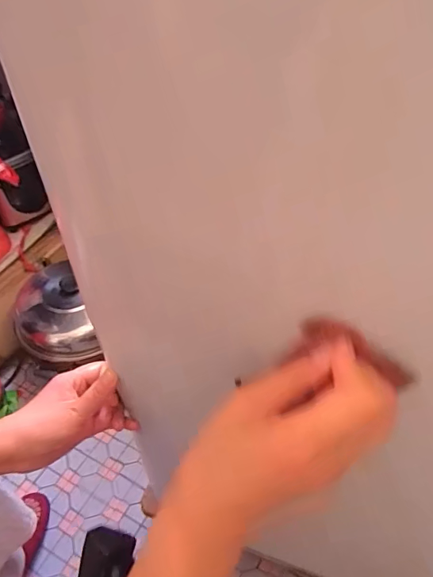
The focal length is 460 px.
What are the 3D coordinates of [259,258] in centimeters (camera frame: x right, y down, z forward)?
(4.9, -3.1, 55.8)

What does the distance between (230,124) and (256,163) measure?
0.181 feet

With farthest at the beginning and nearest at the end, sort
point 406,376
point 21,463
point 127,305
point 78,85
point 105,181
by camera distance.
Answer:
point 127,305 → point 105,181 → point 21,463 → point 78,85 → point 406,376

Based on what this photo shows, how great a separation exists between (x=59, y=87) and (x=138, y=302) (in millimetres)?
264

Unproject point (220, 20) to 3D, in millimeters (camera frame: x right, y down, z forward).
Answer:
(1, -192, 352)

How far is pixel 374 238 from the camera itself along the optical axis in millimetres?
540

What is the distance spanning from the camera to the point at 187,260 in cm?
55.4

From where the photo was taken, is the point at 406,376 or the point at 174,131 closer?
the point at 406,376

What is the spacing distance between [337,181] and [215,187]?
5.17 inches

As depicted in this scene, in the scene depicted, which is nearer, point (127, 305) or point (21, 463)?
point (21, 463)

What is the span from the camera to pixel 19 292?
1.029 meters

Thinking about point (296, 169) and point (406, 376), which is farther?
point (296, 169)

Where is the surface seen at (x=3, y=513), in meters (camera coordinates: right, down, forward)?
(-0.315, 0.334, 0.624)

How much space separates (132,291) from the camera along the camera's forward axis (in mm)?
562

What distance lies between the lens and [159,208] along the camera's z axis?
0.511 m

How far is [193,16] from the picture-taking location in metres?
0.341

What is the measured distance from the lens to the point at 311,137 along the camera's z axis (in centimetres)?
47.7

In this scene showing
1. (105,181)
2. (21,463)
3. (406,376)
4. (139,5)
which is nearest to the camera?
(406,376)

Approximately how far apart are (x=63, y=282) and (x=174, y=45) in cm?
69.1

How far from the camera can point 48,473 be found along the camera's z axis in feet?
2.926

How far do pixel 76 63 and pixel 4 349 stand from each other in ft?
2.710

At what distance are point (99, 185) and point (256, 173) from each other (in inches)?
6.48

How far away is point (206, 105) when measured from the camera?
1.398 feet
